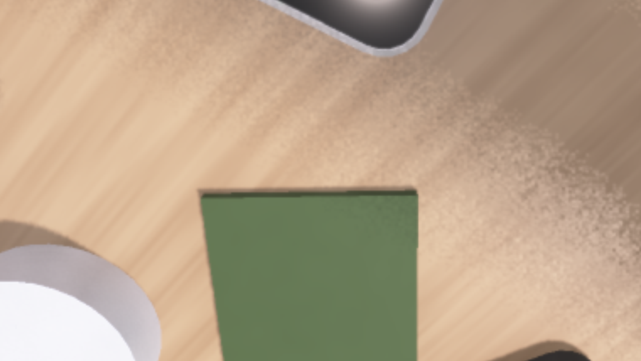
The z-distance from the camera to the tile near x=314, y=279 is 7 in.
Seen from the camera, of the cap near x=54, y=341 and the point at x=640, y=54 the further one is the cap near x=54, y=341.
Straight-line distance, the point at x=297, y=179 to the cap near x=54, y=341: 3 in.
